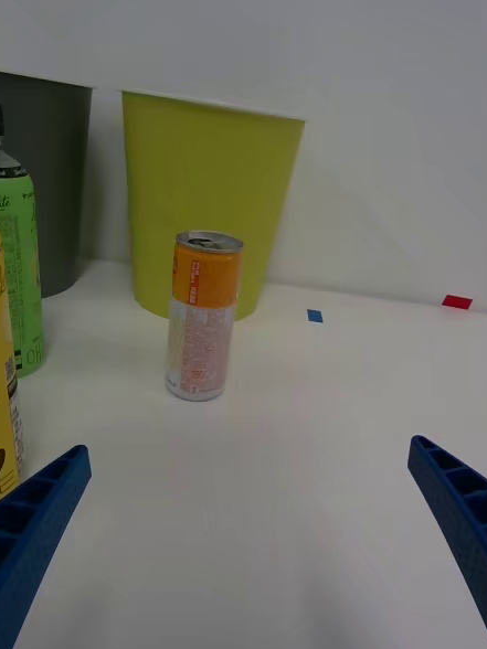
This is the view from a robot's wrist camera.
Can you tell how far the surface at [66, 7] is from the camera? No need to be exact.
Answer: 51 cm
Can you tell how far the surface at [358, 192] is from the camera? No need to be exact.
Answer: 60 cm
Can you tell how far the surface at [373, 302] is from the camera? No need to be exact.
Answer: 64 cm
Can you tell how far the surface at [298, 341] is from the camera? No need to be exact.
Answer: 50 cm
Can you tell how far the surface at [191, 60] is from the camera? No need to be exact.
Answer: 53 cm
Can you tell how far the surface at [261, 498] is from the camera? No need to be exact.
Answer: 28 cm
